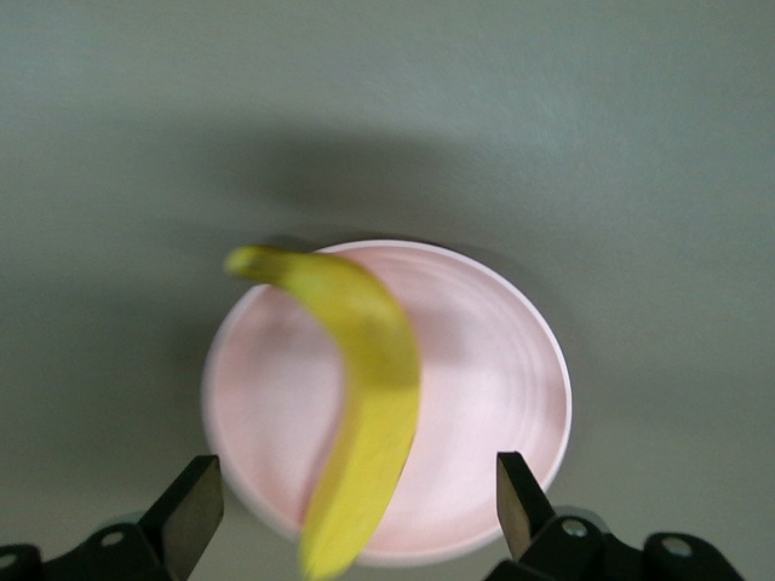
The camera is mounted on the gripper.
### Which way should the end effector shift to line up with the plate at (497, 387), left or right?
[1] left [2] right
2

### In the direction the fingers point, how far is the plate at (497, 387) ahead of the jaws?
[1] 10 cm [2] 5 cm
1

